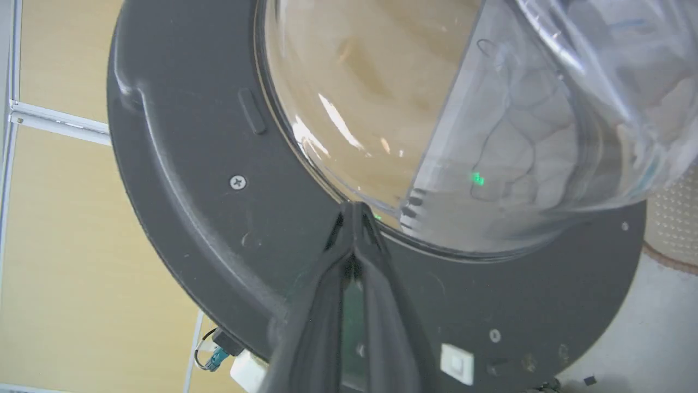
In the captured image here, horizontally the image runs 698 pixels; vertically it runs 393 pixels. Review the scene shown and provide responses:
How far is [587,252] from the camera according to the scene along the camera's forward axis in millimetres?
178

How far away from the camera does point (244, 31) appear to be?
156 millimetres

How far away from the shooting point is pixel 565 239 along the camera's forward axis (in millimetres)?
176

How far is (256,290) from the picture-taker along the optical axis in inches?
5.19

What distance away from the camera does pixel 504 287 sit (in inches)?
6.23

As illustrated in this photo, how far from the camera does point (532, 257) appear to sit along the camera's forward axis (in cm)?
16.6

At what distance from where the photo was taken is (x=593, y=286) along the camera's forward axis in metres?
0.176

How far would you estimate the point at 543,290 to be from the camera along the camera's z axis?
0.165m

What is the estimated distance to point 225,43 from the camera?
0.158 m
